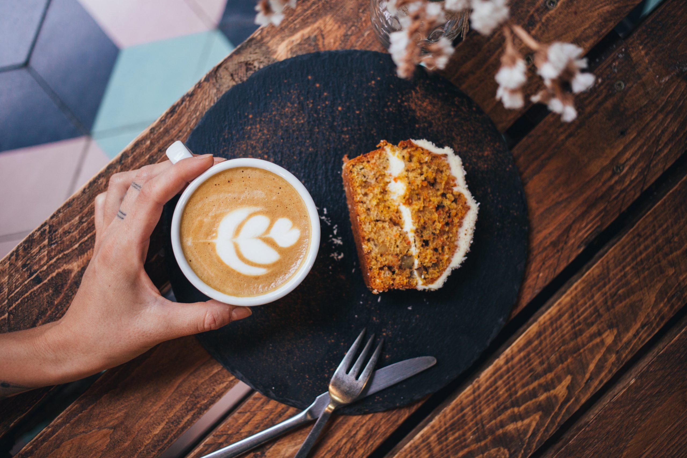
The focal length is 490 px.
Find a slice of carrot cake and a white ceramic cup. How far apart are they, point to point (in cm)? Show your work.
Slice of carrot cake: pixel (409, 214), depth ≈ 35.4 cm
White ceramic cup: pixel (215, 169), depth ≈ 31.4 cm
Offset across the image ≈ 13.4 cm
Depth offset = 35.4 − 31.4 = 4.0 cm
Total distance = √(offset across the image² + depth offset²) = √(13.4² + 4.0²) = 14.0 cm
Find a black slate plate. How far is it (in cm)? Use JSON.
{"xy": [335, 287], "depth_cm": 37.2}
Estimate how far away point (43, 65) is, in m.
0.544
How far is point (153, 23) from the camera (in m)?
0.555
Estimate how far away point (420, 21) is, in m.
0.245
